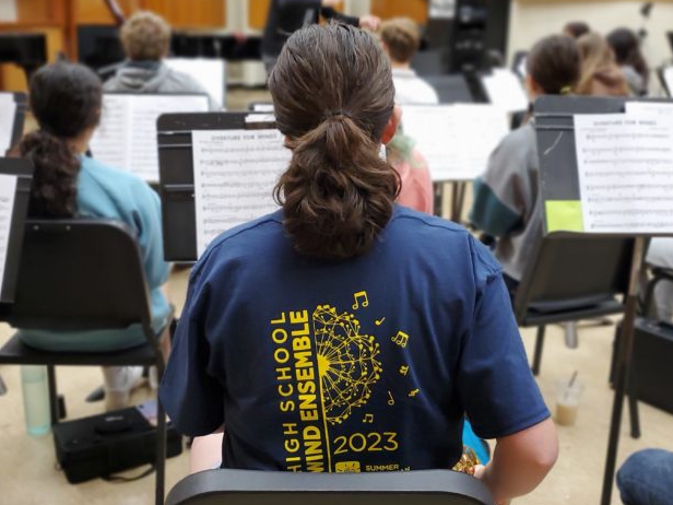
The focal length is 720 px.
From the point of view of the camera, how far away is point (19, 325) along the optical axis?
219cm

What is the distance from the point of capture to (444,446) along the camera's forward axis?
3.90 ft

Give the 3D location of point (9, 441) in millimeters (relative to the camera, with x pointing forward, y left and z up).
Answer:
(2721, 1239, -713)

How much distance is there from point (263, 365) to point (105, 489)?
1.67m

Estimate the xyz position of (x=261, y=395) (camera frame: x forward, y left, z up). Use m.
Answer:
(1.11, 0.12, -0.22)

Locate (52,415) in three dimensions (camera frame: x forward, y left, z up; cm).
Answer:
(273, 108, -62)

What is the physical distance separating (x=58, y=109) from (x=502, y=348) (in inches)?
67.6

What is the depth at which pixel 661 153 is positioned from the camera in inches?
73.4

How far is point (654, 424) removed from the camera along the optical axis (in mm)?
2932

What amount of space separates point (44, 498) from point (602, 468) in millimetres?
1955

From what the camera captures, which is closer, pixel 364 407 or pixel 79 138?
pixel 364 407

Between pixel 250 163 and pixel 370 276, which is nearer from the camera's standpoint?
pixel 370 276

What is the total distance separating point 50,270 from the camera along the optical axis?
6.88ft

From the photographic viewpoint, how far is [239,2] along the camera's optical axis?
12.3 metres

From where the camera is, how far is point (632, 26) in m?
9.45

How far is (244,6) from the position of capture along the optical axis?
39.5ft

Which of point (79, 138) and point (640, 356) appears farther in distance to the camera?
point (640, 356)

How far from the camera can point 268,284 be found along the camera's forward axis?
3.53 ft

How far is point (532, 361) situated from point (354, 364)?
2485 millimetres

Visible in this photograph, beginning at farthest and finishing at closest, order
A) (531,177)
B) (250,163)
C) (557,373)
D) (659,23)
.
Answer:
(659,23) → (557,373) → (531,177) → (250,163)

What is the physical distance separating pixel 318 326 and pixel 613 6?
988 cm

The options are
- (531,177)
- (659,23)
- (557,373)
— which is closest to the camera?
(531,177)

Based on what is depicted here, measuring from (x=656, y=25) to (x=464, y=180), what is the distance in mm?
7233
